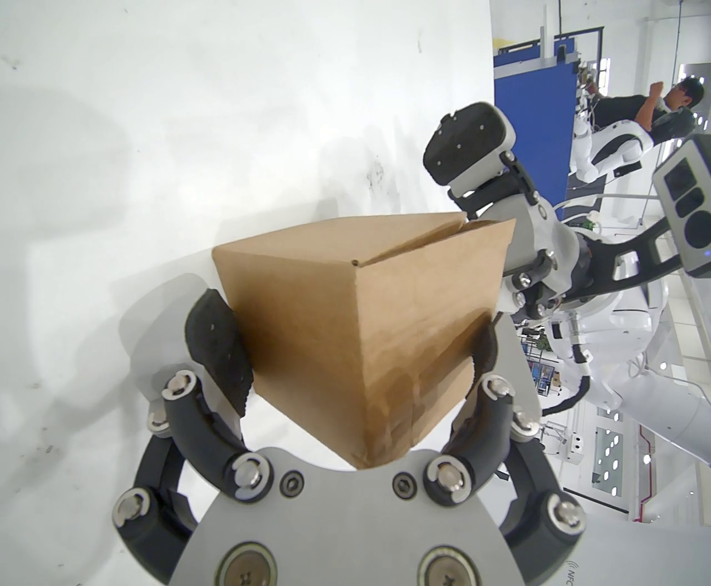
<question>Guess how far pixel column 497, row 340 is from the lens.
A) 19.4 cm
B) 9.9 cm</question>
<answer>B</answer>
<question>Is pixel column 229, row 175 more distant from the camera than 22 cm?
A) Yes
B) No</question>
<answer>B</answer>
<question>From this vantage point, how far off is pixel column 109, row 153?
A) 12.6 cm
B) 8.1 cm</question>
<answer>B</answer>
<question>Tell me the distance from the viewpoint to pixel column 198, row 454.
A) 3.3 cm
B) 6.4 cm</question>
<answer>B</answer>
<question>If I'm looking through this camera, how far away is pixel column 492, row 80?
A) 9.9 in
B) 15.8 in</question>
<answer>B</answer>
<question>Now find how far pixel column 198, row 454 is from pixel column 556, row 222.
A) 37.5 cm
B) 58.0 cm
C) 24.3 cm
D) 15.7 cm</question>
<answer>C</answer>
